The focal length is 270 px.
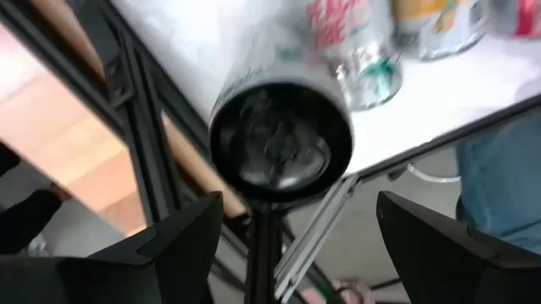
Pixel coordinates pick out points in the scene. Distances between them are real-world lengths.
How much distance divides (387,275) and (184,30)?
5.810 feet

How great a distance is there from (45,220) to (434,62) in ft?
4.152

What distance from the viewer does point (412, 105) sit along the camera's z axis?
0.270 meters

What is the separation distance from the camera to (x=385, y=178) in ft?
1.067

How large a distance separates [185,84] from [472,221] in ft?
2.062

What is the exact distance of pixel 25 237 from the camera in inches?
34.01

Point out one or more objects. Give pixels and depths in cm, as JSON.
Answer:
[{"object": "light wooden strip", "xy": [59, 143], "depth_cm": 28.7}, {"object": "white desk", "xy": [221, 35], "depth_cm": 23.0}]

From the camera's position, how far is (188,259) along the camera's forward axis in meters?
0.074

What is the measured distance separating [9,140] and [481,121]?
1.614ft

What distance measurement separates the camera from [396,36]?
0.617ft

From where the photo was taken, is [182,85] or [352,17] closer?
[352,17]

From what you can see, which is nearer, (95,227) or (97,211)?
(97,211)

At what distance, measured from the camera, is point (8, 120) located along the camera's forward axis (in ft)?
0.885

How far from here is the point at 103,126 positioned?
275mm

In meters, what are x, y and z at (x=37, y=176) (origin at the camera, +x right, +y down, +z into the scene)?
(-0.920, 0.083, 1.058)

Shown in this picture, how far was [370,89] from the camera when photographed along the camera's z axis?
0.200 meters

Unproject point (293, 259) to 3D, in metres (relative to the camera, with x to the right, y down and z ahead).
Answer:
(0.023, 0.118, 0.307)

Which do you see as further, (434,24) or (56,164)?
(56,164)
